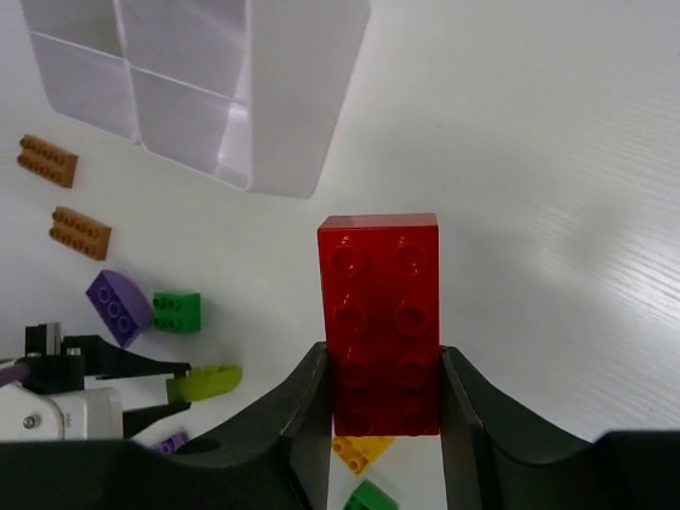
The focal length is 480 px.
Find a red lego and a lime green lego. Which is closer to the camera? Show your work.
Red lego: pixel (378, 258), depth ~ 12.5 cm
Lime green lego: pixel (209, 382), depth ~ 35.8 cm
Comparison: 12.5 < 35.8
Closer: red lego
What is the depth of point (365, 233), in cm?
12.3
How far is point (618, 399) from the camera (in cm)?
27.9
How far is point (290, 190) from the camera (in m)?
0.317
